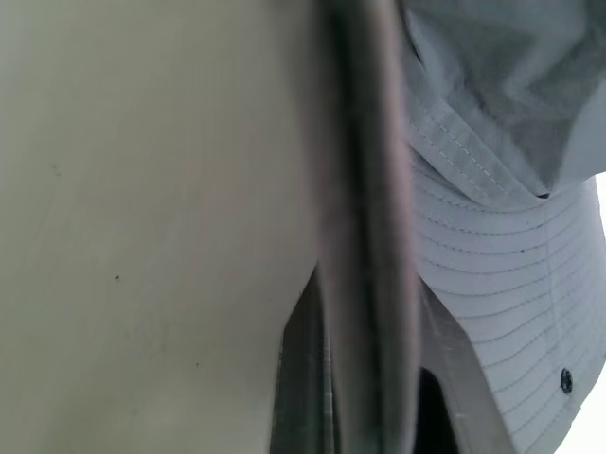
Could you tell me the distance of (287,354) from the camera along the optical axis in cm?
7.0

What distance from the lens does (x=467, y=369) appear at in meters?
0.065

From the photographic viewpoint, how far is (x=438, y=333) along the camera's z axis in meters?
0.071

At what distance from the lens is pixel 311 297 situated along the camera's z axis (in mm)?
80

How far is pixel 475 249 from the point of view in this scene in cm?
11.5

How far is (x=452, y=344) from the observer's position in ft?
0.226

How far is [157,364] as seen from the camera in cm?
9.3

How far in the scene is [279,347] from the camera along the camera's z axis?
0.089 m
